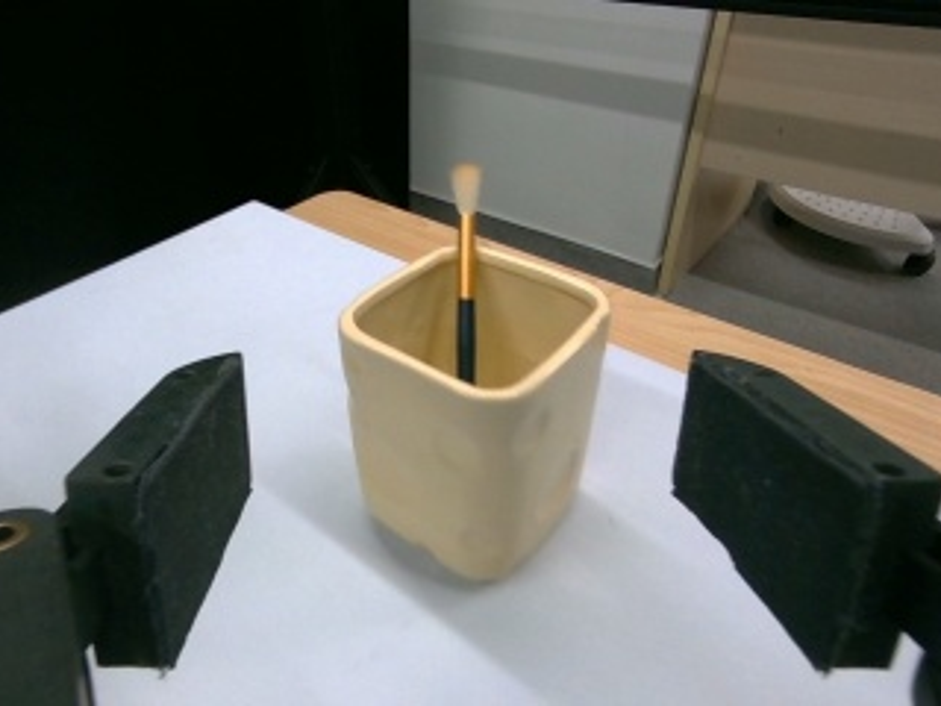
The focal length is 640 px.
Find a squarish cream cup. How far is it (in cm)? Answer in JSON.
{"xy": [471, 442], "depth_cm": 20.9}
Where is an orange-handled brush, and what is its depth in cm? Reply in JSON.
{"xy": [466, 272], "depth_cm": 26.3}
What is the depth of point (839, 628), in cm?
7.2
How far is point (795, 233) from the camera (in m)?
1.671
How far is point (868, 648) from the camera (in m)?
0.072
